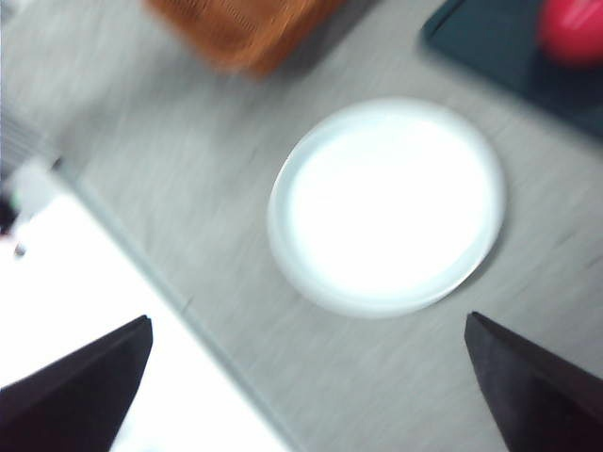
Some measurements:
depth of the surface at [522, 392]
~3.7 in
How much farther from the viewer is the surface at [180, 335] than the surface at [576, 273]?
~3.0 in
Tell me by how much the surface at [15, 338] is farther from the camera than the surface at [43, 431].
~13.8 in
Please compare the surface at [339, 404] and the surface at [178, 343] and say which is nearer to the camera.
The surface at [339, 404]
Using depth, how far is the surface at [522, 392] from the surface at [178, 343]?
~13.1 in
